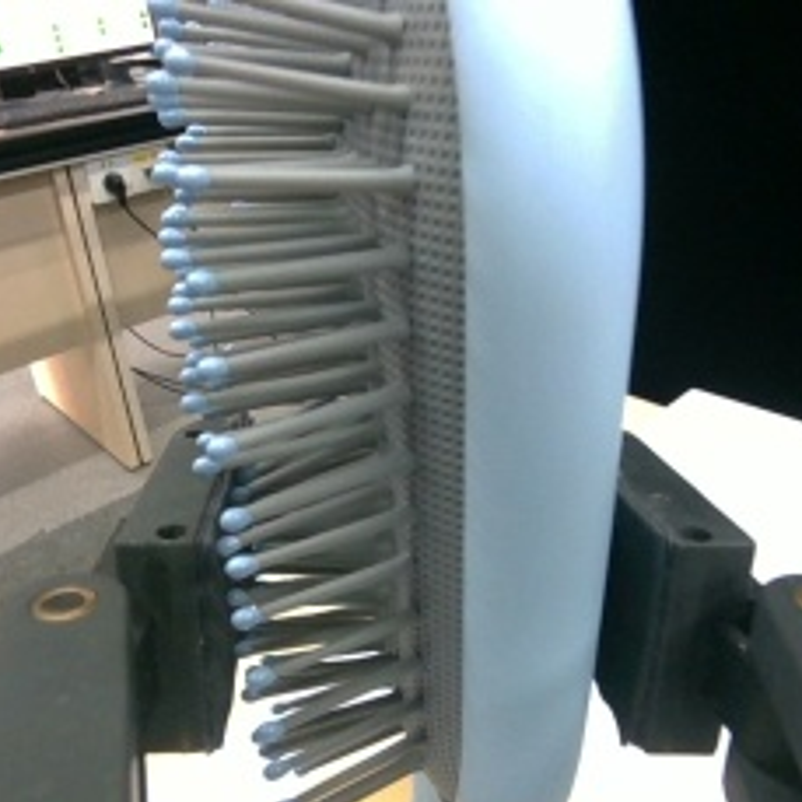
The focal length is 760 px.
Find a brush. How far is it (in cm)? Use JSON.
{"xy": [401, 260], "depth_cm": 7.2}
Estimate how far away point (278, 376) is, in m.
0.078
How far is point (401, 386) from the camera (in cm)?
7.5
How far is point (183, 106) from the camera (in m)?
0.076
